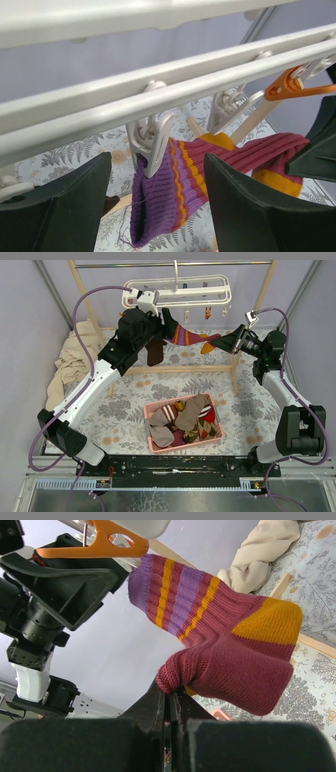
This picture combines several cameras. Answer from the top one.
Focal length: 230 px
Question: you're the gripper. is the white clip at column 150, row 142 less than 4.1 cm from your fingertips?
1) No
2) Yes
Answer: 2) Yes

